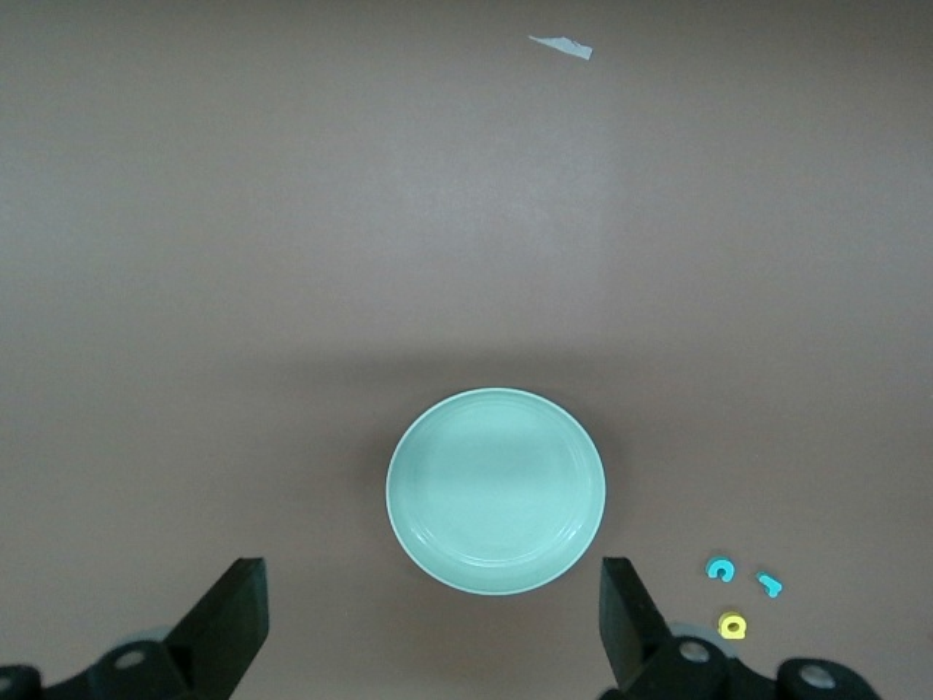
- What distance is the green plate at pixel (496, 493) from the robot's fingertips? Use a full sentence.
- The green plate at pixel (496, 493) is located 37.5 cm from the end effector's fingertips.
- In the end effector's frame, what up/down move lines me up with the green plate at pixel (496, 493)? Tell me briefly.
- It's 9.9 cm down.
